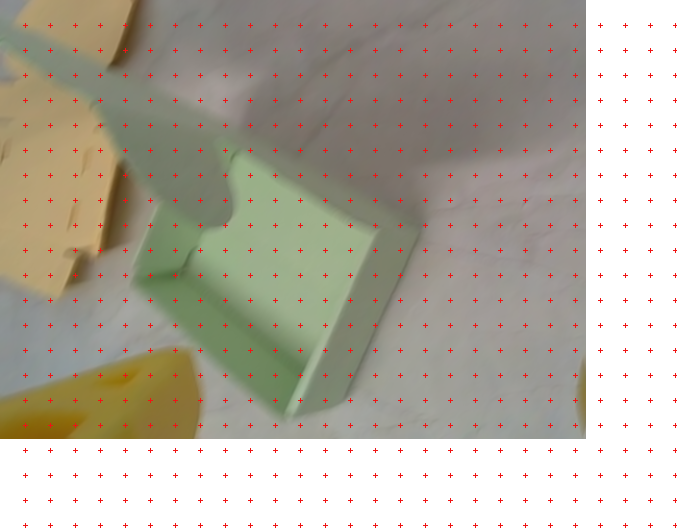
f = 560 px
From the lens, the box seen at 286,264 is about 323 millimetres away.
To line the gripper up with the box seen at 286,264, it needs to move 56 millimetres left.
